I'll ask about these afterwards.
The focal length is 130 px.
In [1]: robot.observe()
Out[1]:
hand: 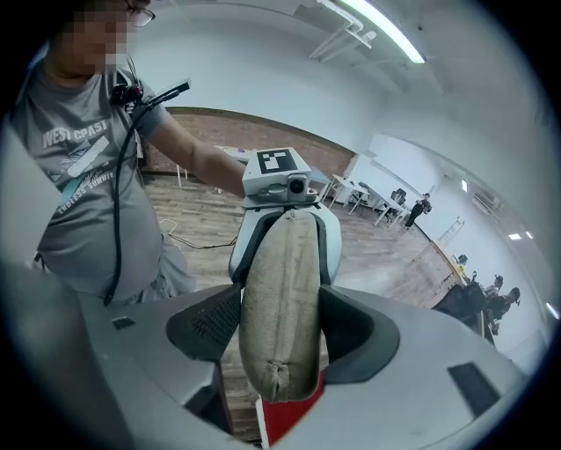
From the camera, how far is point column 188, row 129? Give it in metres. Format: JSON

{"value_m": 2.08}

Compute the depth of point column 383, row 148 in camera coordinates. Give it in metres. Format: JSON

{"value_m": 3.01}

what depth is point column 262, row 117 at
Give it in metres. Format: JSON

{"value_m": 2.23}

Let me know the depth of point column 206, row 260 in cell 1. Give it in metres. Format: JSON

{"value_m": 1.53}

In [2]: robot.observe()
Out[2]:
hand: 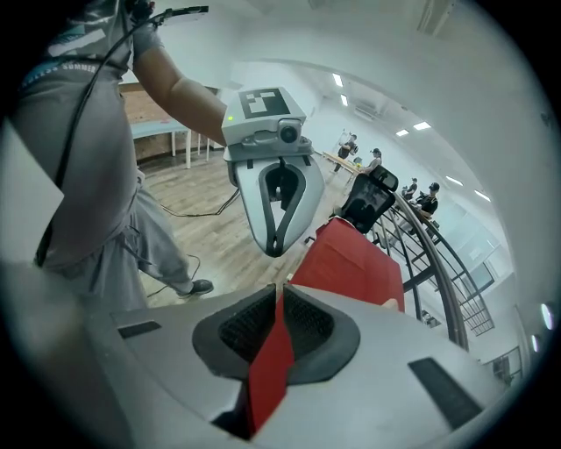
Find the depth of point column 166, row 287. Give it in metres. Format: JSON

{"value_m": 0.92}

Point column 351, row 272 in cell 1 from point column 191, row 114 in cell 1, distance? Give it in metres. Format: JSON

{"value_m": 4.31}

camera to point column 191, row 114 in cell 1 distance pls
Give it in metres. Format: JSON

{"value_m": 1.89}

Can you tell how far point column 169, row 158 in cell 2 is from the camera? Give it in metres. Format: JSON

{"value_m": 2.28}

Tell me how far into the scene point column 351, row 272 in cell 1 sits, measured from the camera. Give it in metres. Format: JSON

{"value_m": 2.06}

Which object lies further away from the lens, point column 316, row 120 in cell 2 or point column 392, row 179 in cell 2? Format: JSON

{"value": "point column 316, row 120 in cell 2"}

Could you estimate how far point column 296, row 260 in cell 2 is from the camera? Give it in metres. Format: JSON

{"value_m": 1.65}

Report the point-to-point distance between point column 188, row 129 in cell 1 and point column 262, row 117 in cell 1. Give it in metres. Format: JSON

{"value_m": 1.61}

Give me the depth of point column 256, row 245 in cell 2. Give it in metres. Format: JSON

{"value_m": 1.60}

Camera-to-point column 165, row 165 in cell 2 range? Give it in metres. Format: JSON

{"value_m": 2.07}

